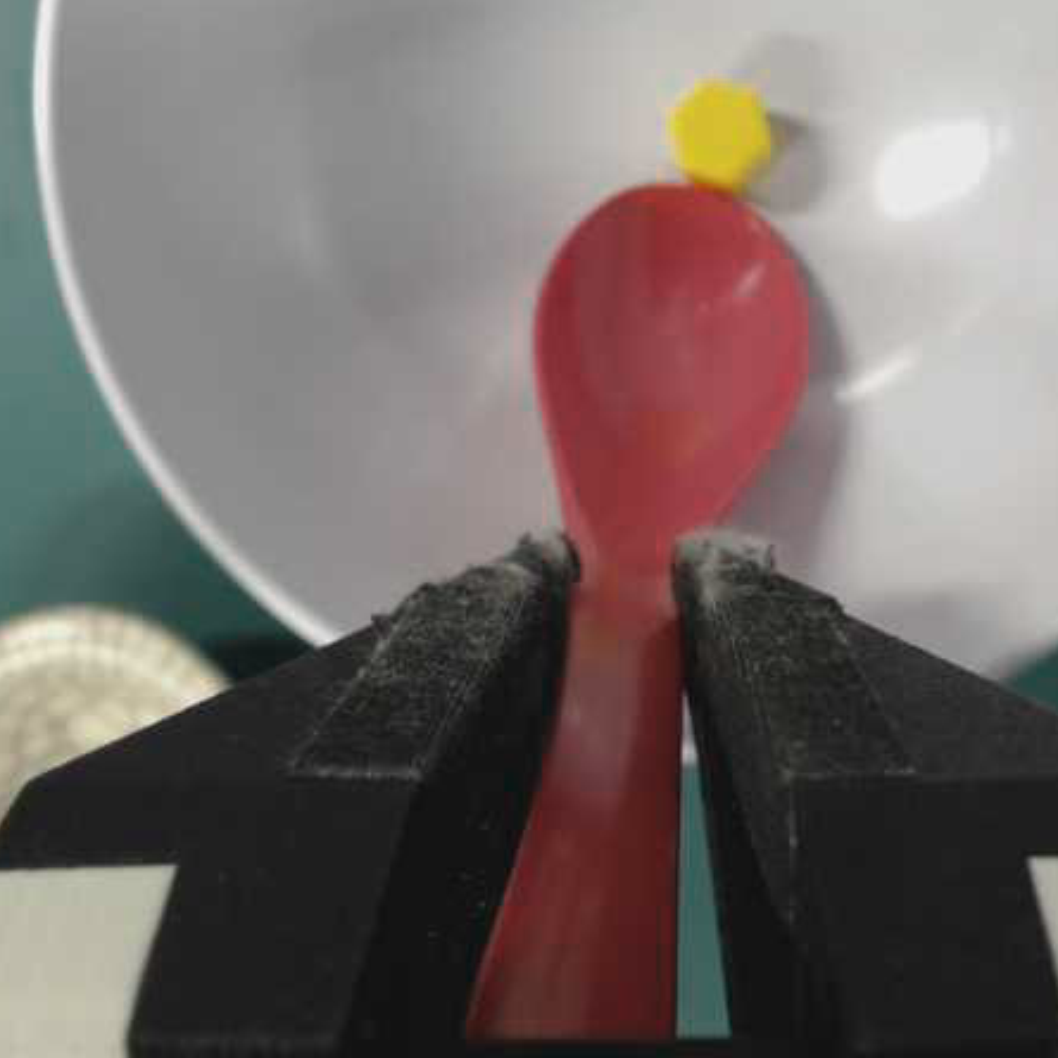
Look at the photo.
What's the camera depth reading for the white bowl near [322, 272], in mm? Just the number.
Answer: 212
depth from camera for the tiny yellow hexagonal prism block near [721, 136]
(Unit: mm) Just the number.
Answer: 210
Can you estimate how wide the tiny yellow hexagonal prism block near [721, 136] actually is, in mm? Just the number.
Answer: 15
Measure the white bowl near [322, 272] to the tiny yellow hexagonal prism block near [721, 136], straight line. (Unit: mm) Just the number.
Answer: 58
